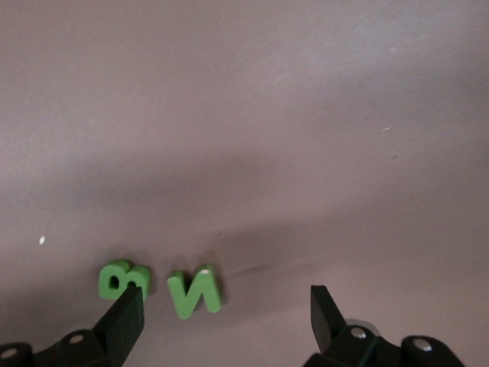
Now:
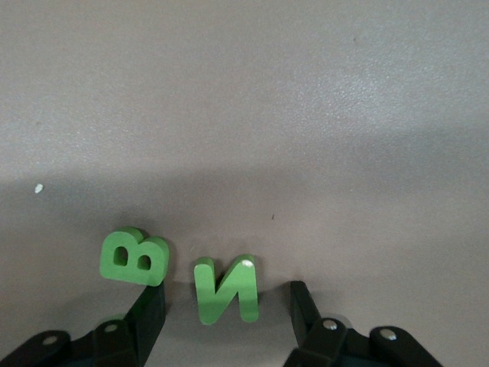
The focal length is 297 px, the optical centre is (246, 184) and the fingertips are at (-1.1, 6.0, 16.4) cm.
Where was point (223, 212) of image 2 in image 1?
[183, 237]
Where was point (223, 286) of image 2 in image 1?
[191, 290]
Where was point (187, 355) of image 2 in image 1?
[169, 344]
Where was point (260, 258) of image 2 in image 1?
[216, 264]
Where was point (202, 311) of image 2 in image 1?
[179, 310]
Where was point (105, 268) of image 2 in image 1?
[103, 291]
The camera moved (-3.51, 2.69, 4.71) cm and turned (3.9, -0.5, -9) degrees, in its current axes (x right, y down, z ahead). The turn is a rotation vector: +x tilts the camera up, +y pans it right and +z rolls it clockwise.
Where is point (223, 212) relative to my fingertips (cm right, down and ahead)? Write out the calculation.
In image 1: (183, 237)
Lens distortion: small
Corrected for the turn = (183, 237) rotated by (-3.9, 0.5, 9) degrees = (176, 247)
Disparity in x = 176 - 223 = -47 px
Pixels from centre = 176 - 246 = -70 px
Depth = (focal length * move right - pixels from centre * move ahead) / disparity = (297 * (-3.51) - (-70) * 4.71) / (-47) = (-1042.47 - (-329.7)) / (-47) = -712.77 / (-47) = 15.2 cm
Right of the camera = (x - centre x) * depth / focal length = (223 - 246) * 15.2 / 297 = -1.2 cm
Down from the camera = (y - centre y) * depth / focal length = (212 - 184) * 15.2 / 297 = 1.4 cm
From the fingertips = (right, down, depth) - fingertips = (-1.2, 1.4, 15.2) - (-1.1, 6.0, 16.4) = (-0.1, -4.6, -1.2) cm
If I closed now, would that point be between the fingertips? no
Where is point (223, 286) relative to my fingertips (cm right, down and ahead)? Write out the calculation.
In image 1: (191, 290)
Lens distortion: small
Corrected for the turn = (191, 290) rotated by (-3.9, 0.5, 9) degrees = (174, 303)
Disparity in x = 174 - 223 = -49 px
Pixels from centre = 174 - 246 = -72 px
Depth = (focal length * move right - pixels from centre * move ahead) / disparity = (297 * (-3.51) - (-72) * 4.71) / (-49) = (-1042.47 - (-339.12)) / (-49) = -703.35 / (-49) = 14.4 cm
Right of the camera = (x - centre x) * depth / focal length = (223 - 246) * 14.4 / 297 = -1.1 cm
Down from the camera = (y - centre y) * depth / focal length = (286 - 184) * 14.4 / 297 = 4.9 cm
From the fingertips = (right, down, depth) - fingertips = (-1.1, 4.9, 14.4) - (-1.1, 6.0, 16.4) = (0.0, -1.1, -2.0) cm
If I closed now, would that point be between the fingertips? maybe
